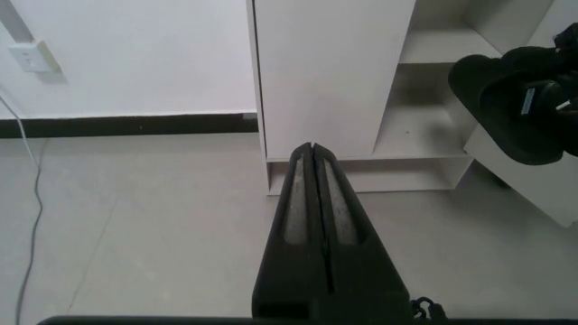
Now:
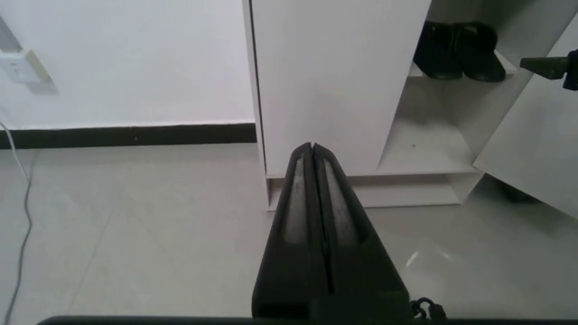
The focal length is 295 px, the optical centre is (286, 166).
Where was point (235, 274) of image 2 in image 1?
[237, 254]
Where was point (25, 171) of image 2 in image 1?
[35, 159]
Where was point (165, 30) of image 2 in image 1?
[171, 22]
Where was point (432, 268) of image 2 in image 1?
[424, 248]
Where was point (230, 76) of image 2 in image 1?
[232, 66]
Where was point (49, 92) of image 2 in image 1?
[58, 82]
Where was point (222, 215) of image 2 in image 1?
[224, 199]
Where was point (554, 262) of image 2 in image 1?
[540, 242]
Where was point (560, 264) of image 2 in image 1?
[545, 244]
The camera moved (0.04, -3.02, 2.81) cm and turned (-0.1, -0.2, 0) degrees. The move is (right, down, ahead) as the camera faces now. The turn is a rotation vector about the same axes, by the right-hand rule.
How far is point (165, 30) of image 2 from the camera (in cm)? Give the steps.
Match in image 1: (171, 22)
Lens distortion: small
Without the rotation = (171, 22) rotated by (0.1, 0.2, 0) degrees = (172, 22)
Disparity in y = 22 - 30 = -8 px, too small to triangulate
Depth by eye: about 53.8 cm
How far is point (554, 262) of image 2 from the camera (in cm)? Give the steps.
Match in image 1: (540, 242)
Lens distortion: too large to triangulate
Depth by eye: about 54.0 cm
